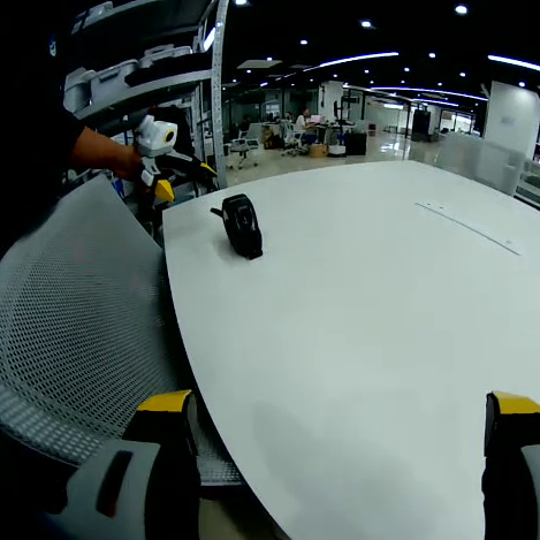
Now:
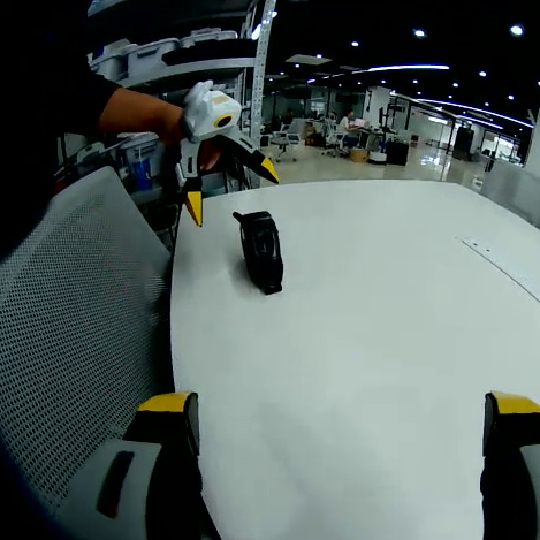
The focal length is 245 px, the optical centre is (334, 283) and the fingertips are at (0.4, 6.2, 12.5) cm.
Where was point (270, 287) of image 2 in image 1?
[253, 252]
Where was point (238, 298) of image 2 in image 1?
[227, 266]
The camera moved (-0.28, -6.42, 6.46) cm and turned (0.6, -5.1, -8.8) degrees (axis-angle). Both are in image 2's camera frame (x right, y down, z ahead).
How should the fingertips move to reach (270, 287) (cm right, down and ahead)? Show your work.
Same point in image 1: (253, 252)
Lens distortion: small
Without the rotation = (253, 252) rotated by (-0.6, 5.1, 8.8) degrees = (282, 245)
Disparity in y = 245 − 287 = -42 px
Pixels from centre = 245 − 283 = -38 px
Depth = (focal length × move down − pixels from centre × move ahead) / disparity = (245 × (-6.42) − (-38) × 6.46) / (-42) = (-1572.9 − (-245.48)) / (-42) = -1327.42 / (-42) = 31.6 cm
Right of the camera = (x − centre x) × depth / focal length = (270 − 334) × 31.6 / 245 = -8.3 cm
Down from the camera = (y − centre y) × depth / focal length = (287 − 283) × 31.6 / 245 = 0.5 cm
Offset = (right, down, depth) − fingertips = (-8.3, 0.5, 31.6) − (0.4, 6.2, 12.5) = (-8.7, -5.7, 19.1) cm
Would the fingertips close on that exact spot? no
